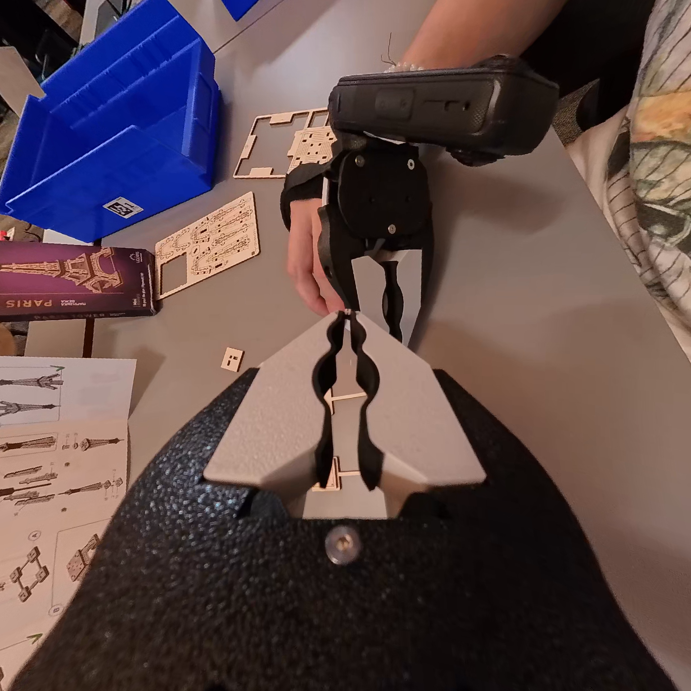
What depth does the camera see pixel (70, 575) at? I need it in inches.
10.8

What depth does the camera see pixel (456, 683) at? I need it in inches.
1.5

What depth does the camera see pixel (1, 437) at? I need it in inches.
11.0

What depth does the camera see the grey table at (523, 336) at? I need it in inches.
8.3

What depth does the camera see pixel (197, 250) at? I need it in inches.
14.4

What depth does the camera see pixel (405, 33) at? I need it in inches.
12.5

